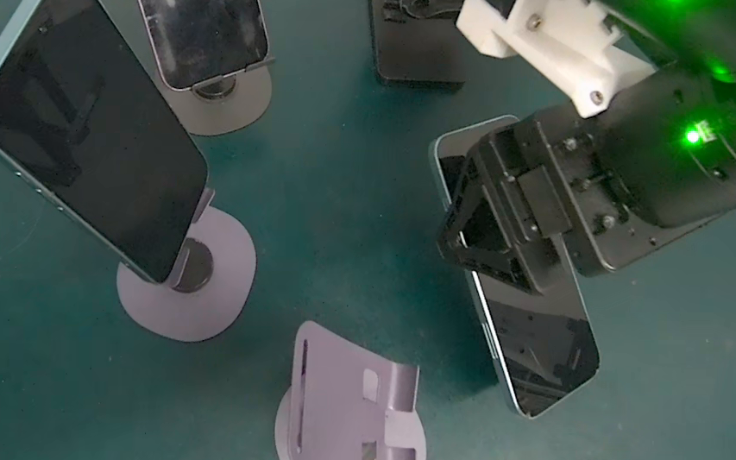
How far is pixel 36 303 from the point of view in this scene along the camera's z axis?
0.330 meters

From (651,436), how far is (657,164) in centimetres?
21.8

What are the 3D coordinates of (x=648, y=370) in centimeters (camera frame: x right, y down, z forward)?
(17.1, 7.9, 40.2)

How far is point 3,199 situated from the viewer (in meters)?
0.346

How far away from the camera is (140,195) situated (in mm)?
258

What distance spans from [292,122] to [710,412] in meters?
0.316

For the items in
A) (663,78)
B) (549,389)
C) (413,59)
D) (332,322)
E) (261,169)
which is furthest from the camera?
(413,59)

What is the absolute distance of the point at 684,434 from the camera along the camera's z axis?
392mm

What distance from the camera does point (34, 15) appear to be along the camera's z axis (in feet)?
0.597

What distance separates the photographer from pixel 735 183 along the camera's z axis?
8.40 inches

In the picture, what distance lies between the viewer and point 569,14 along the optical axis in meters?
0.264

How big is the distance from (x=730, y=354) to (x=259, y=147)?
332 mm

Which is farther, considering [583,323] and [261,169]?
[261,169]

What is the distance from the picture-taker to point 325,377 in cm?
25.7

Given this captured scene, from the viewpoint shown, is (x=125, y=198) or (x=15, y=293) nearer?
(x=125, y=198)

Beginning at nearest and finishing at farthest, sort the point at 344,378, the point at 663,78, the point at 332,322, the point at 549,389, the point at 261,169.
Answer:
the point at 663,78 < the point at 344,378 < the point at 549,389 < the point at 332,322 < the point at 261,169

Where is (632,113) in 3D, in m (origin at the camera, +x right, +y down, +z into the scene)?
(0.099, -0.043, 0.236)

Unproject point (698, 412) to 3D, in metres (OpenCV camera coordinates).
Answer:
(0.197, 0.101, 0.398)

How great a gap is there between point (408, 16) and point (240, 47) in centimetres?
13.6

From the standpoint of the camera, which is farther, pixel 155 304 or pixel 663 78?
pixel 155 304

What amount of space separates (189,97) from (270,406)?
20.5 centimetres

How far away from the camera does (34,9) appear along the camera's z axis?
0.595 feet

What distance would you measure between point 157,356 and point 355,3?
296mm
